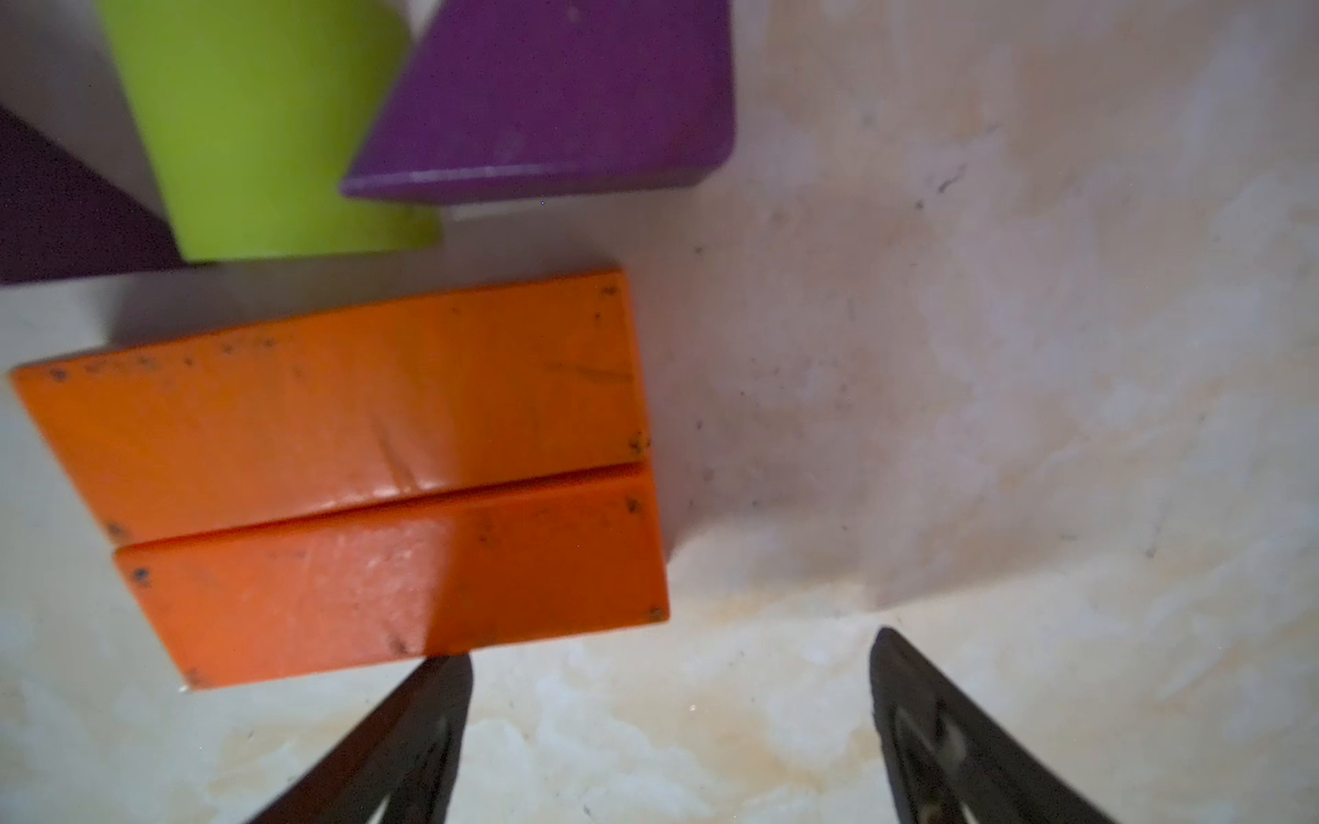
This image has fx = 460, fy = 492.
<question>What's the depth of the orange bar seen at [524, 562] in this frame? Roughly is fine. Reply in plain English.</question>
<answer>Looking through the camera, the orange bar seen at [524, 562] is about 8 cm away.</answer>
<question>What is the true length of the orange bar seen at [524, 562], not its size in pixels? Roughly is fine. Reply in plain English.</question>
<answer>End to end, the orange bar seen at [524, 562] spans about 9 cm.</answer>
